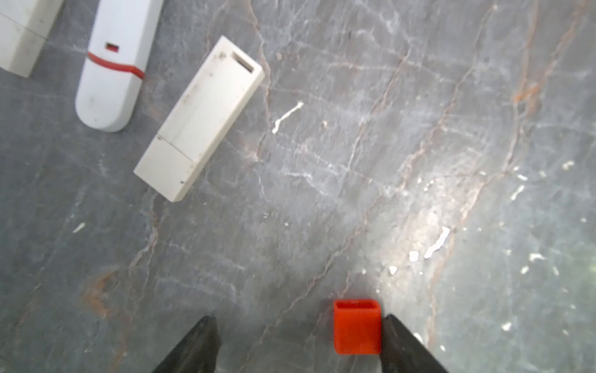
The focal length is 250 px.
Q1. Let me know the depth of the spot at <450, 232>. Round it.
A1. approximately 4 inches

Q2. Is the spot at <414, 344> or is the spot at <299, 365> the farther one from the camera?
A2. the spot at <299, 365>

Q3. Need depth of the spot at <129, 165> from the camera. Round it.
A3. approximately 4 inches

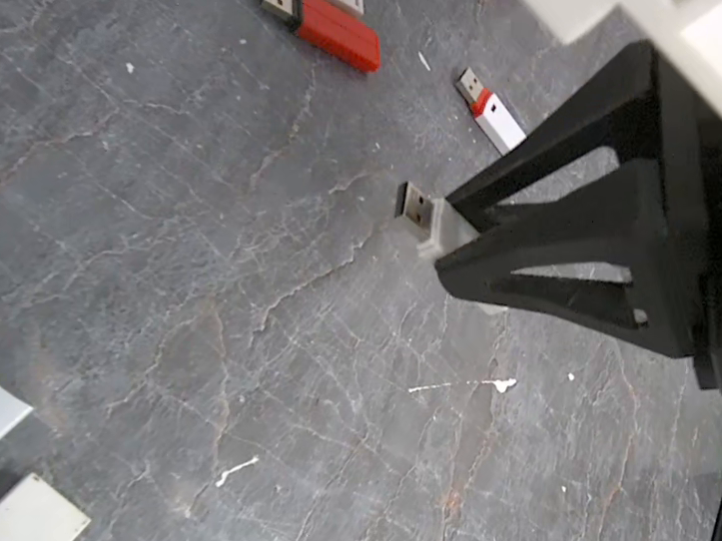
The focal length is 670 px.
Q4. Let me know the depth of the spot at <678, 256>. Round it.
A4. approximately 6 inches

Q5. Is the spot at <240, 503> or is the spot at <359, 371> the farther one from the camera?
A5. the spot at <359, 371>

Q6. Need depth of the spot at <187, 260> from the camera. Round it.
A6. approximately 9 inches

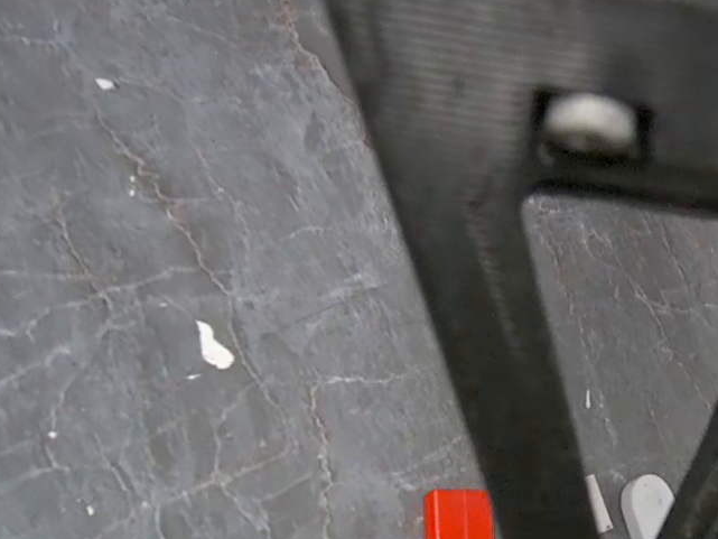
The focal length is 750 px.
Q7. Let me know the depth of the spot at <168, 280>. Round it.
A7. approximately 8 inches

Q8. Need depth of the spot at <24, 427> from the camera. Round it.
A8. approximately 7 inches

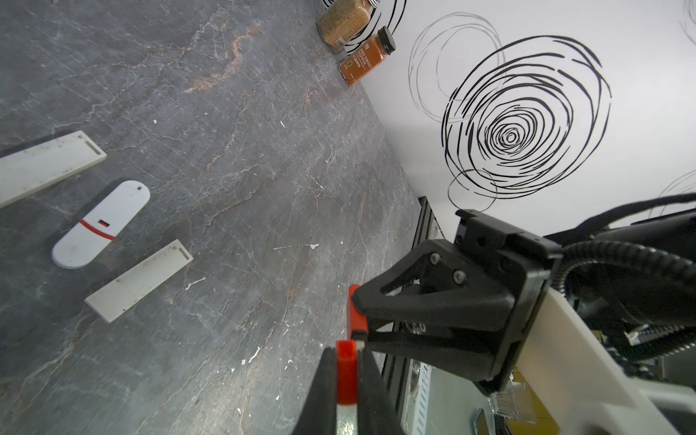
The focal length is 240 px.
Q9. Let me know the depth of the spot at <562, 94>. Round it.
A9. approximately 20 inches

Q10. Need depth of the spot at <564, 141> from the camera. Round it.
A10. approximately 21 inches

